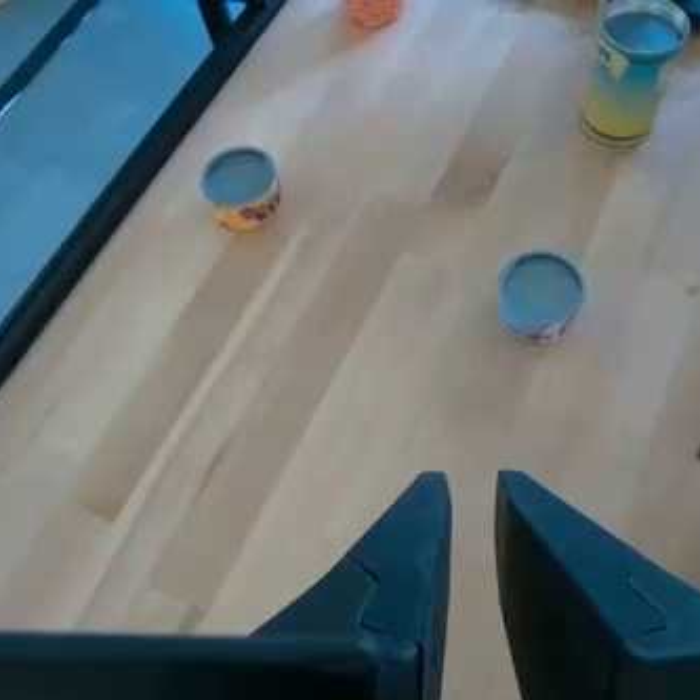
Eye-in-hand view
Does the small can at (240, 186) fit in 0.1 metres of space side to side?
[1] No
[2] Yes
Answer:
2
